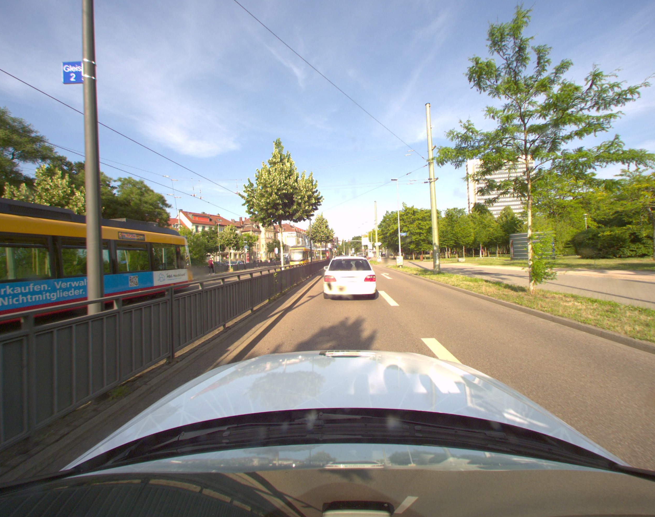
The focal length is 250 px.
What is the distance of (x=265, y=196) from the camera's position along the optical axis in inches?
418

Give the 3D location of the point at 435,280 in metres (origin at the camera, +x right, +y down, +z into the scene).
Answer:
(5.50, 1.10, 12.65)

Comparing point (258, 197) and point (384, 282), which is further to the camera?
point (384, 282)

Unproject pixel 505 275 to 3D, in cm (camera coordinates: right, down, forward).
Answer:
(896, 87, 1241)

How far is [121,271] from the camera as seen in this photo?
9917 millimetres

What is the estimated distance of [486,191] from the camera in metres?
9.10

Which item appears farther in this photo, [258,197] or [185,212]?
[185,212]

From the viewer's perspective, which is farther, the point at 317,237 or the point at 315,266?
the point at 317,237

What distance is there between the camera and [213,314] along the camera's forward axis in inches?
171

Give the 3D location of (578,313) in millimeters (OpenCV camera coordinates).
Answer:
(5322, 1162, 5191)

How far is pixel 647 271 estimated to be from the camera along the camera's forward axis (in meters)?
11.0

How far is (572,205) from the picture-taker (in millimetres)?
30757

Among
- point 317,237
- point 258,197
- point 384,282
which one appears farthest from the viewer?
point 317,237

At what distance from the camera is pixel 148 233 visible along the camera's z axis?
11333 mm

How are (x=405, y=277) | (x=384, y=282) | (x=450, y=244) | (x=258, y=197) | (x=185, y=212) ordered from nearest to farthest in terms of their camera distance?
(x=258, y=197), (x=384, y=282), (x=405, y=277), (x=450, y=244), (x=185, y=212)

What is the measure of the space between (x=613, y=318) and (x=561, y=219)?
36.9 meters

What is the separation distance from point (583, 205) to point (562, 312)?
3994 centimetres

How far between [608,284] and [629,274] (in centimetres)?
381

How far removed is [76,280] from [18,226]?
2.01m

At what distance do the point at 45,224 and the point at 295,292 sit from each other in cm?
750

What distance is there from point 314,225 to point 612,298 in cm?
2494

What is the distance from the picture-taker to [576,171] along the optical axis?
6.91 metres

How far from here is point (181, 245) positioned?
1411 cm
